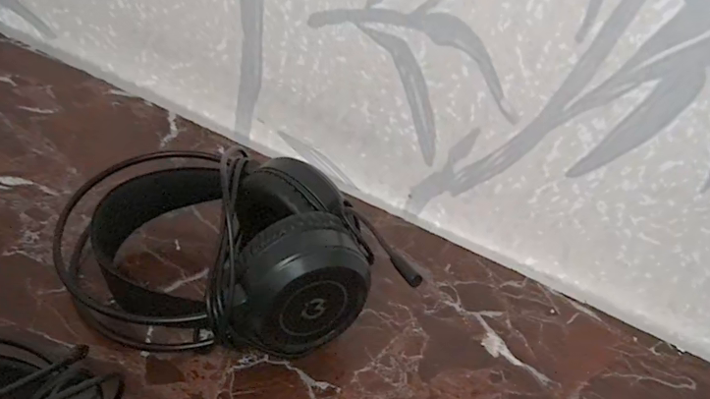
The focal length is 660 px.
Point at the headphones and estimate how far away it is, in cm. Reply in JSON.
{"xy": [291, 275], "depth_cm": 44.3}
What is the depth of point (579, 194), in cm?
62.4
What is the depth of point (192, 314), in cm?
44.9
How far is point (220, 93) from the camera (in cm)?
71.3
